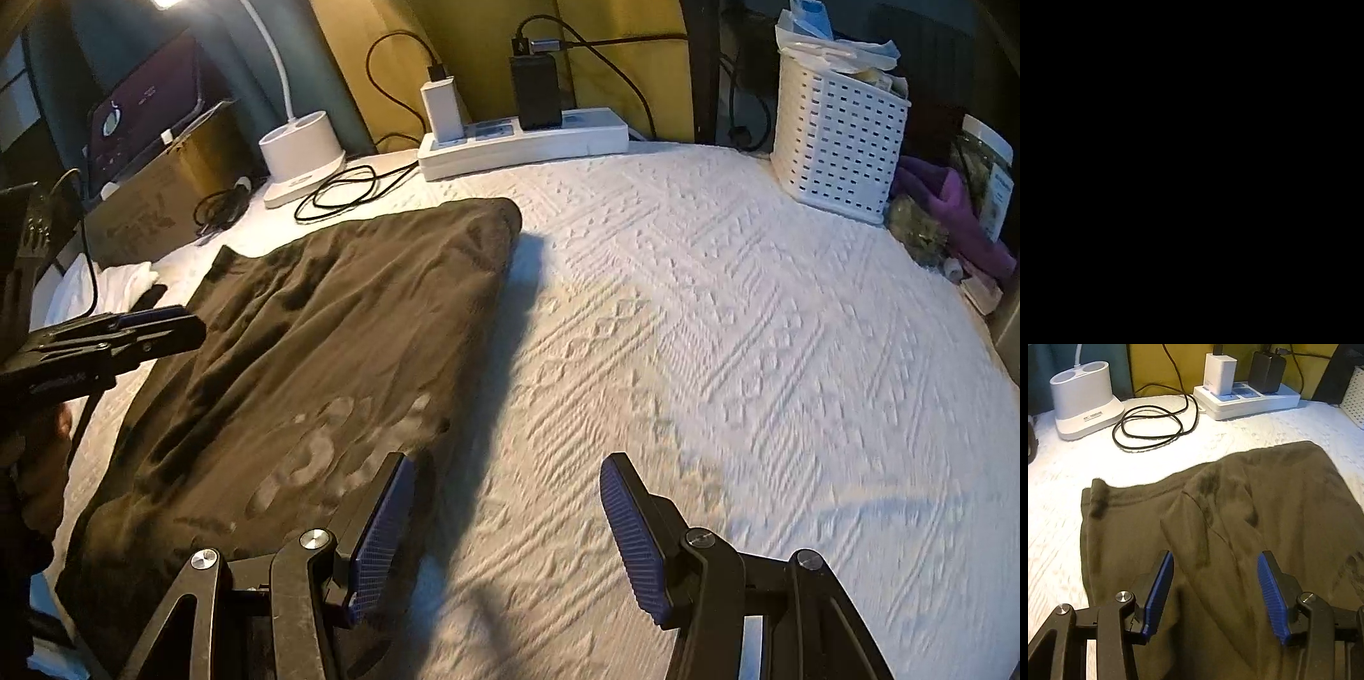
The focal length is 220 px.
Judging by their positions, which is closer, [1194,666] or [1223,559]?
[1194,666]

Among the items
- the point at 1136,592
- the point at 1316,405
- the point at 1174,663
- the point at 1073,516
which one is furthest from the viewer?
the point at 1316,405

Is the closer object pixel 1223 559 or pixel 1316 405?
pixel 1223 559

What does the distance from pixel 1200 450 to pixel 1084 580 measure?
0.180 metres

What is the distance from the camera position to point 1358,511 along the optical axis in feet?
0.570

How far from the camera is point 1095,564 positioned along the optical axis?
0.138 metres

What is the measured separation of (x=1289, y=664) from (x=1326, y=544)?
107 millimetres

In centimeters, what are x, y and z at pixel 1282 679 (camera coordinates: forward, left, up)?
(9.7, -5.1, -10.9)

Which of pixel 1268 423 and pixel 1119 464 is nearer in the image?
pixel 1119 464

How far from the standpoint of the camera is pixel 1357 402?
30.0 cm

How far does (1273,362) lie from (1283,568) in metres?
0.285

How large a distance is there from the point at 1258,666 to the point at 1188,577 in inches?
3.00

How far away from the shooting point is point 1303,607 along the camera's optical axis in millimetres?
70

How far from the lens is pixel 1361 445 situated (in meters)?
0.280

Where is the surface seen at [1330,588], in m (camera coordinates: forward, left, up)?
(0.139, -0.106, -0.064)

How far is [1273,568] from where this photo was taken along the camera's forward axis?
9.5 centimetres

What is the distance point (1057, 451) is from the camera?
223 millimetres

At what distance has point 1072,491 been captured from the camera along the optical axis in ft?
0.629

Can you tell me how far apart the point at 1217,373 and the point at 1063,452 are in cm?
22.8

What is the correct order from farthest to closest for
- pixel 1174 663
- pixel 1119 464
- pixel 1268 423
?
pixel 1268 423, pixel 1119 464, pixel 1174 663

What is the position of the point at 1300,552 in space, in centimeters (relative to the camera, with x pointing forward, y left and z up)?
(15.7, -8.5, -3.4)

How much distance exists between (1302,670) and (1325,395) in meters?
0.485

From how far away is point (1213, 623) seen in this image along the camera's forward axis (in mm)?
123
